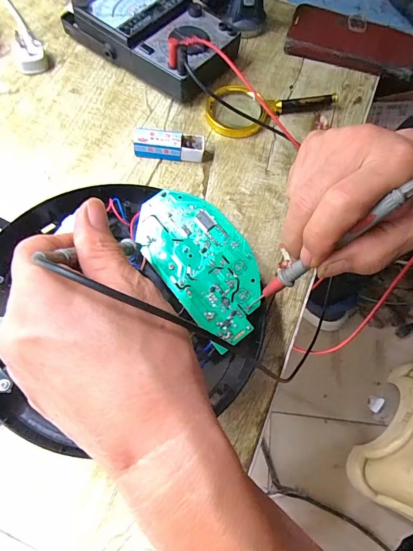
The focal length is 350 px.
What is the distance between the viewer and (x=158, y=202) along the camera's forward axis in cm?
31.0

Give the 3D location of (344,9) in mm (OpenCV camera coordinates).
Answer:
(206, -395, 522)

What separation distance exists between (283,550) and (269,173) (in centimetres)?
32.9

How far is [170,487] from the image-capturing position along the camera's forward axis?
5.04 inches

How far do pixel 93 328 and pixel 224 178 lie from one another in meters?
0.272

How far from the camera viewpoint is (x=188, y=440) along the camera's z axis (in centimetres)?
13.2

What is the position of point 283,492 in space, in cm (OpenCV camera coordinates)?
(14.7, 41.4, 67.0)

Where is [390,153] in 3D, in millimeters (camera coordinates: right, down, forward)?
(103, -68, 195)

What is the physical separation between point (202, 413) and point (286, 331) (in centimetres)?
18.8

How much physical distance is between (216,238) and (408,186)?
0.484ft

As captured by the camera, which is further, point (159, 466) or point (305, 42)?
point (305, 42)

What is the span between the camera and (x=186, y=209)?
1.005 ft

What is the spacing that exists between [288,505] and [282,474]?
5.8cm

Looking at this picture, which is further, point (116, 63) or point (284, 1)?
point (284, 1)

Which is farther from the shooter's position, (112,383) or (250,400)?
(250,400)

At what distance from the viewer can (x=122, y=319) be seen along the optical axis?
0.145 metres

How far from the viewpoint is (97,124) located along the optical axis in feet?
1.278

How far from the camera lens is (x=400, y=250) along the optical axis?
0.217 m

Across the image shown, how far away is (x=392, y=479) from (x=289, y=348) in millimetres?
491

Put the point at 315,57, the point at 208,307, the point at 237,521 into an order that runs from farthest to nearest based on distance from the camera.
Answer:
the point at 315,57, the point at 208,307, the point at 237,521

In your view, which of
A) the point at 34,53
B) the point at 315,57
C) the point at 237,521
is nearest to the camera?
the point at 237,521

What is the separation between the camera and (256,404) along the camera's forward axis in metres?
0.291

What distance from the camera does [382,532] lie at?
2.139ft
